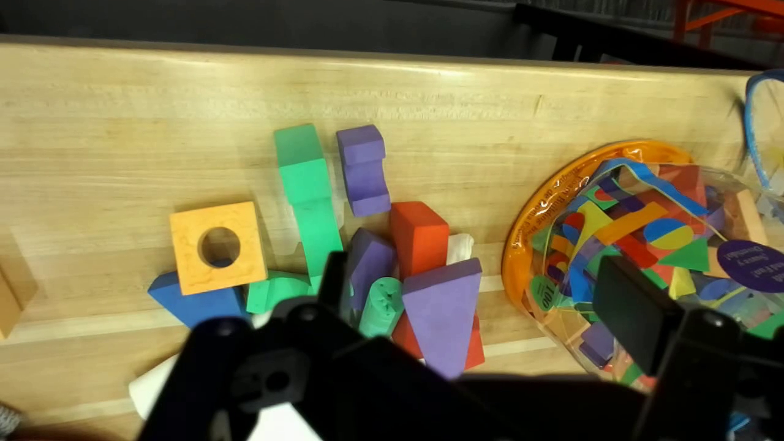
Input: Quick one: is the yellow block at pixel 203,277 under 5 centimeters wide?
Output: no
